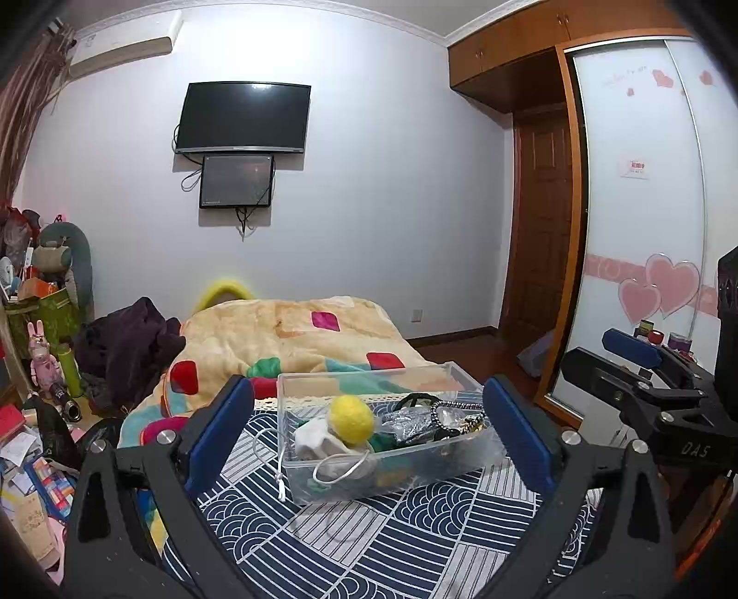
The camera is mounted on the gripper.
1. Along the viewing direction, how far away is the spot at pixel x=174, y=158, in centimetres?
approximately 111.9 centimetres
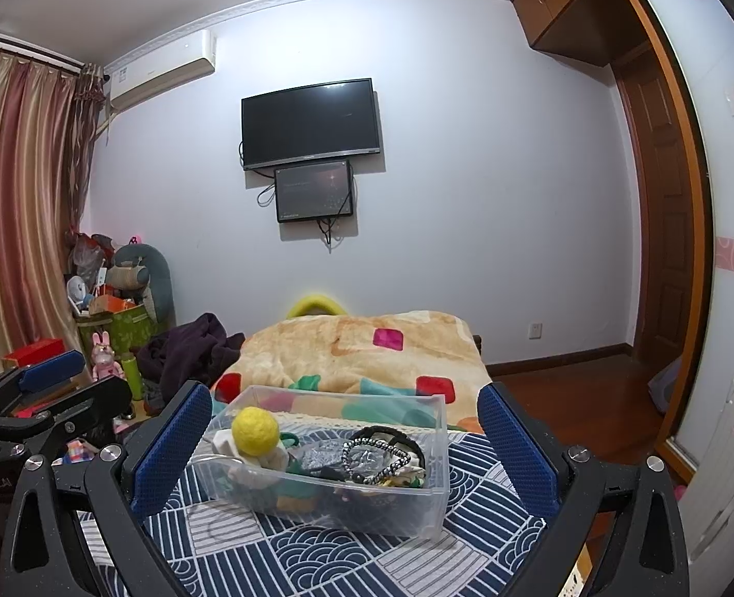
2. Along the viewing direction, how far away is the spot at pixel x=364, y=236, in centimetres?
approximately 161.5 centimetres
